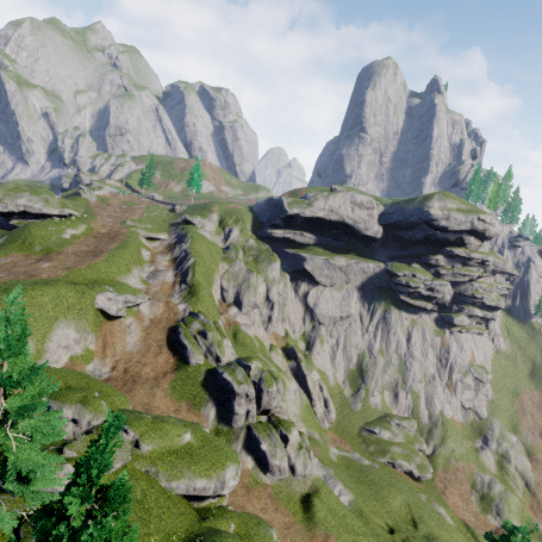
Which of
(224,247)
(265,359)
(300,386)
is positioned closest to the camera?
(265,359)

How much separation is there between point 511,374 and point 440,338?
17680 millimetres

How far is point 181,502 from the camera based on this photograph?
81.5 feet

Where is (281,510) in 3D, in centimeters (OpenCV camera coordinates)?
(98, 2090, 3415)

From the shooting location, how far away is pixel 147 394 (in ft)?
129

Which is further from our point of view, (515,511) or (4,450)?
(515,511)

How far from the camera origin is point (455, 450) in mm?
63900

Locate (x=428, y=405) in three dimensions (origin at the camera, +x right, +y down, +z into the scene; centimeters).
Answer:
(2794, 2383, 6798)

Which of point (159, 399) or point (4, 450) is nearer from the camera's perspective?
point (4, 450)

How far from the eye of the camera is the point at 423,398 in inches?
2697

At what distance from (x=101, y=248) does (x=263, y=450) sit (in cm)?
3536

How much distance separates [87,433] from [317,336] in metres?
47.9

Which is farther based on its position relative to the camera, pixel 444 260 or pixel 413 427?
pixel 444 260

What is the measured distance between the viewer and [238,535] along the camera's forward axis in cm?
2393

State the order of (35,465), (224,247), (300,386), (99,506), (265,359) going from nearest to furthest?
(99,506), (35,465), (265,359), (300,386), (224,247)

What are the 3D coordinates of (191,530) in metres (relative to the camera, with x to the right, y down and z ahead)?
(-4.51, 14.73, 22.35)

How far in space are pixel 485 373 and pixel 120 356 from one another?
212 ft

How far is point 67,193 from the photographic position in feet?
259

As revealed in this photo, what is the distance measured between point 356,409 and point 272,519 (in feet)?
118

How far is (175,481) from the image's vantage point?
993 inches

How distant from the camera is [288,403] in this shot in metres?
56.2

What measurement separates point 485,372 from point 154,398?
6180cm

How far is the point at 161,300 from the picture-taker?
169ft
